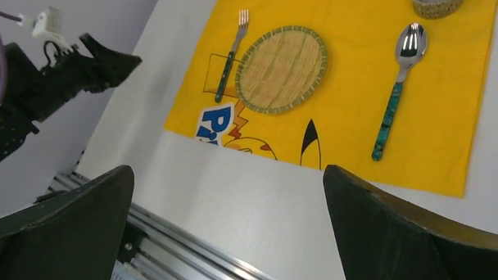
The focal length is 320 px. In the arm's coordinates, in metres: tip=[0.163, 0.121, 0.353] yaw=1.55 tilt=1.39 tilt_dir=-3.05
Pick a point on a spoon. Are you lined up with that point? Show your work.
Spoon: pixel (411, 46)
Going straight down, the gripper lands at: (367, 248)
Error right in the picture: about 0.116 m
Error up in the picture: about 0.264 m
Picture right, in the arm's axes = (cos(yaw), sin(yaw)) = (cos(1.55), sin(1.55)) = (0.021, 1.000)
Picture up, in the arm's axes = (-sin(yaw), cos(yaw)) = (-1.000, 0.021)
Move = error right * picture right + error up * picture up = 0.116 * (0.021, 1.000) + 0.264 * (-1.000, 0.021) = (-0.262, 0.122) m
Goal = tip + move = (0.163, 0.121) + (-0.262, 0.122) = (-0.099, 0.243) m
Distance to move = sqrt((-0.262)^2 + 0.122^2) = 0.289 m
Lined up (within 0.02 m)? 0.289 >= 0.02, so no
